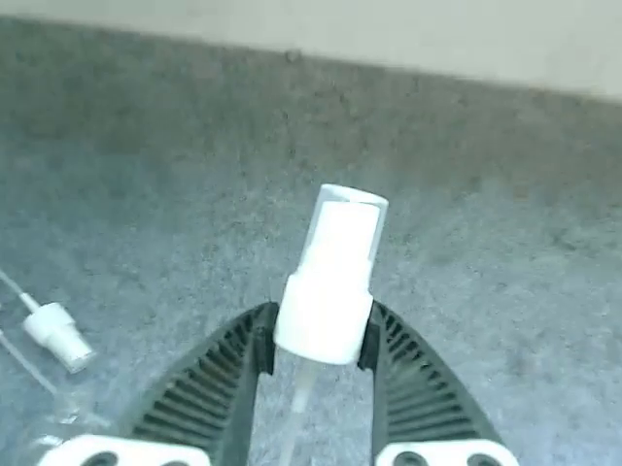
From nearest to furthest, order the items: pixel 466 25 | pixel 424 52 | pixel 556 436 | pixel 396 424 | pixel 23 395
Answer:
1. pixel 396 424
2. pixel 23 395
3. pixel 556 436
4. pixel 466 25
5. pixel 424 52

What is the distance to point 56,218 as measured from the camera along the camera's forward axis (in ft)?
0.973

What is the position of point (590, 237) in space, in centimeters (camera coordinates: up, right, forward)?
(-0.3, 20.1, 32.9)

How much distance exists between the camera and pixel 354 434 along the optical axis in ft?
0.903

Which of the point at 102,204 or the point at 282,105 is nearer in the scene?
the point at 102,204

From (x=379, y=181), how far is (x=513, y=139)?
115mm

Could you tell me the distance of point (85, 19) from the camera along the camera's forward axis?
1.084 feet

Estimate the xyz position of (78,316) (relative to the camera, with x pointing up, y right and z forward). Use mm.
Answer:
(-53, -156, 280)

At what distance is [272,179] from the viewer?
319 millimetres

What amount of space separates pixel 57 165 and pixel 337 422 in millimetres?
258

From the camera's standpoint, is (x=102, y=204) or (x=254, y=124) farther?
(x=254, y=124)

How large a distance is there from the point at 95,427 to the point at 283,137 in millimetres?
226

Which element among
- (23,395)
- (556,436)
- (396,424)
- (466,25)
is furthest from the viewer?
(466,25)

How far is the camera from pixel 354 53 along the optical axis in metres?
0.343

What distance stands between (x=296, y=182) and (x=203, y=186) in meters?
0.067

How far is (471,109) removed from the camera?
1.145ft

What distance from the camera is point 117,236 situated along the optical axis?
0.975 ft

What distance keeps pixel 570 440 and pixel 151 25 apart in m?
0.416

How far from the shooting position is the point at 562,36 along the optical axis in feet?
1.018

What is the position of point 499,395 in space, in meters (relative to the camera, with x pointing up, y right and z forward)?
(-0.107, 0.117, 0.291)

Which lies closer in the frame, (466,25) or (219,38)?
(466,25)

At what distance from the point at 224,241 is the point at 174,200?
1.81 inches

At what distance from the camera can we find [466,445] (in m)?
0.074
